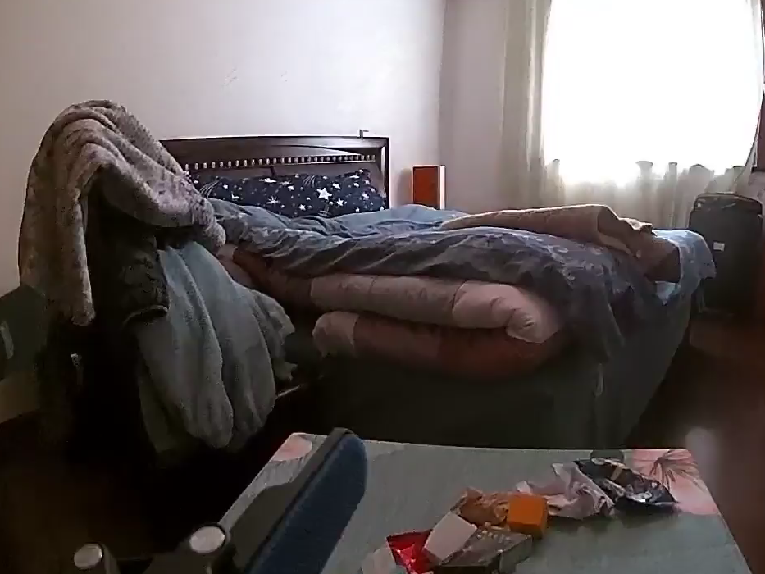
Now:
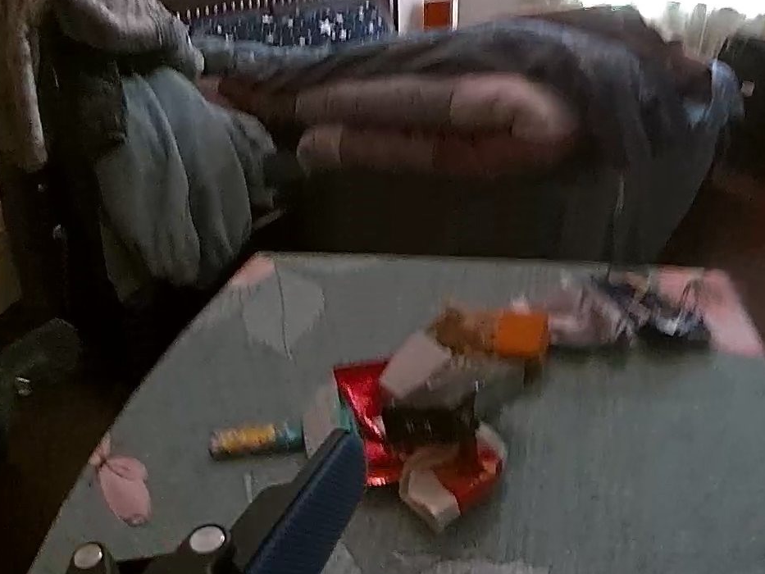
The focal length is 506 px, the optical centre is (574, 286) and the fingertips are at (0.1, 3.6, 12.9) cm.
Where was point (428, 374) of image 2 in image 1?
[462, 542]
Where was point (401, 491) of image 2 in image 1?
out of view
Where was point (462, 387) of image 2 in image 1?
[491, 552]
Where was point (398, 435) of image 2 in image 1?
out of view
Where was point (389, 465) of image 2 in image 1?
out of view
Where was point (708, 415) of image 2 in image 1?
[669, 563]
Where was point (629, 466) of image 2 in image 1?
out of view
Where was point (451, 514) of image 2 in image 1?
out of view
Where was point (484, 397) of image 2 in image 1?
[505, 558]
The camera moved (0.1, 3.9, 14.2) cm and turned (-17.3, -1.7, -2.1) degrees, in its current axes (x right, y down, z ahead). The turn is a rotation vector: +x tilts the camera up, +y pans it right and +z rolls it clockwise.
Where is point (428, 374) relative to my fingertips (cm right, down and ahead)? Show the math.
Match in image 1: (462, 542)
Lens distortion: too large to triangulate
Estimated depth ≈ 34.6 cm
Right of the camera ≈ -10.4 cm
Down from the camera ≈ 6.2 cm
From the fingertips = (right, down, depth) − fingertips = (-10.4, 6.2, 34.6) − (0.1, 3.6, 12.9) = (-10.5, 2.6, 21.7) cm
Between the fingers? no
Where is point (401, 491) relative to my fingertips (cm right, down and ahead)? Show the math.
Match in image 1: out of view, so can't triangulate
Estimated depth ≈ 27.6 cm
Right of the camera ≈ -10.5 cm
Down from the camera ≈ 12.4 cm
From the fingertips = (right, down, depth) − fingertips = (-10.5, 12.4, 27.6) − (0.1, 3.6, 12.9) = (-10.6, 8.8, 14.7) cm
Between the fingers? no
